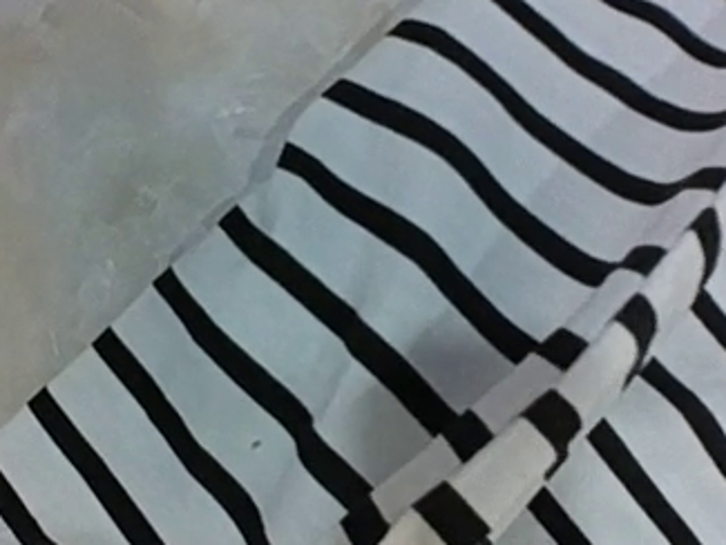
The estimated depth of the point at <313, 23> from the camera is 16.4 centimeters.
The point at <590, 354> sits 14.5 centimeters from the camera.
The z-distance from the camera to the point at <271, 443> is 14.4 centimeters.
The distance from the point at <494, 240> to the point at <693, 338> is 4.8 centimeters.
The point at <282, 387> is at a depth of 14.6 centimeters.
The camera is separated from the point at <494, 240> by 15.3 centimeters.
